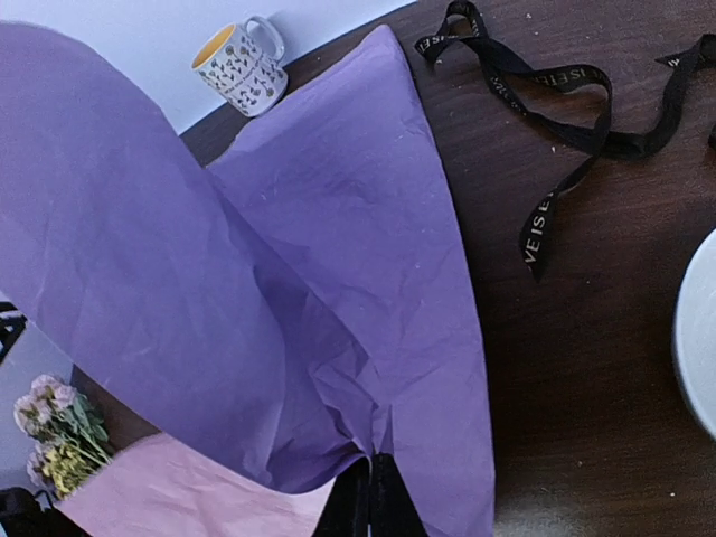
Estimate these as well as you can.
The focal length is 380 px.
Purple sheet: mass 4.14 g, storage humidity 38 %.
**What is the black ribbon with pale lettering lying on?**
It is lying on the dark wooden surface.

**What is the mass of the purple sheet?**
The purple sheet has a mass of 4.14 g.

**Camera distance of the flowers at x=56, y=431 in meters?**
0.437

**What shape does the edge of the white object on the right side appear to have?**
Its visible edge is curved, as if it were round.

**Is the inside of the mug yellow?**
Yes, the inside of the mug is yellow.

